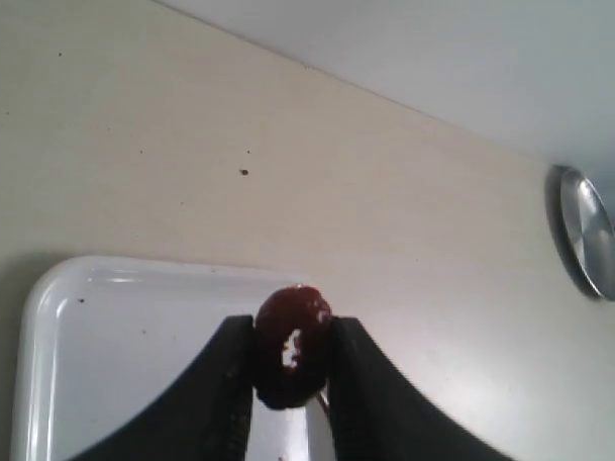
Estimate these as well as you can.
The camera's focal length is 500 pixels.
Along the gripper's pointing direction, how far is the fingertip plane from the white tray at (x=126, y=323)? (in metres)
About 0.12 m.
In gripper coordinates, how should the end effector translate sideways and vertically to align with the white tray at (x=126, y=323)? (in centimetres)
9 cm to the left, 7 cm down.
